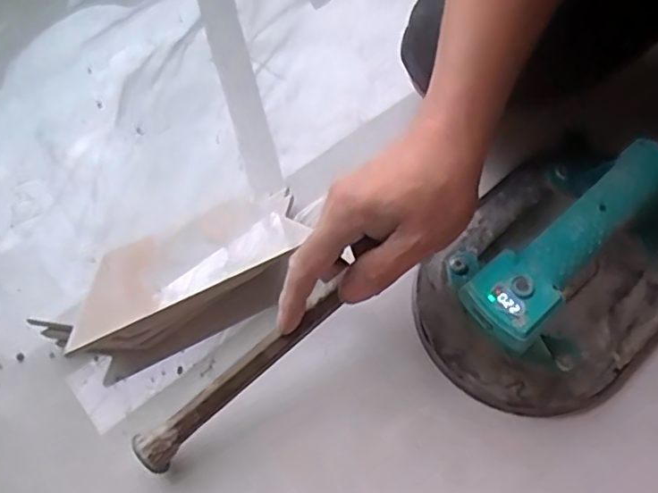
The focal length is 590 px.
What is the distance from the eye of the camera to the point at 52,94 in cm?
92.0

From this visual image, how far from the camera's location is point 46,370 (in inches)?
16.70

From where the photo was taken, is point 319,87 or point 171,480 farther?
point 319,87

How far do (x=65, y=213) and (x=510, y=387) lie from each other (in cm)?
86.7

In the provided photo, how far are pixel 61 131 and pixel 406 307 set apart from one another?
2.443ft

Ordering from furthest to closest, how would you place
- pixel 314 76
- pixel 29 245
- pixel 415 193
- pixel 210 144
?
pixel 314 76 > pixel 210 144 > pixel 29 245 > pixel 415 193

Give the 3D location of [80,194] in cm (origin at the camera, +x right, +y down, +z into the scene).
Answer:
(-42.8, -9.0, 105.6)

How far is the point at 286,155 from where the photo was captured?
1889mm

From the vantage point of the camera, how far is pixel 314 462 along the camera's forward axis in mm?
392

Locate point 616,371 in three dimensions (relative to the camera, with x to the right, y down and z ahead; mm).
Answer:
(199, 87, 398)

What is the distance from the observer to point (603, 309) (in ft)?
1.371

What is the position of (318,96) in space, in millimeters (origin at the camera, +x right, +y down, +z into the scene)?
(-30, -463, 1830)

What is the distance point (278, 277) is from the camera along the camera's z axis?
448 millimetres

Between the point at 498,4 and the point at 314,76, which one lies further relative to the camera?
the point at 314,76

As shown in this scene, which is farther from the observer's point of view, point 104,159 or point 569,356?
point 104,159

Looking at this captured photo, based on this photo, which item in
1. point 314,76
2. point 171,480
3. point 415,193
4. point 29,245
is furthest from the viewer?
point 314,76

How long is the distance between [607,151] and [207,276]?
36.3 cm

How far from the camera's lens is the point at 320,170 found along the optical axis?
210.6cm

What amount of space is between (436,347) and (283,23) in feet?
4.135

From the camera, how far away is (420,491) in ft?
1.257

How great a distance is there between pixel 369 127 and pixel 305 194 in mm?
341

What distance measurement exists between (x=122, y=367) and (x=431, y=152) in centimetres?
25.9

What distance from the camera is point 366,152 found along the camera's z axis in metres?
2.197
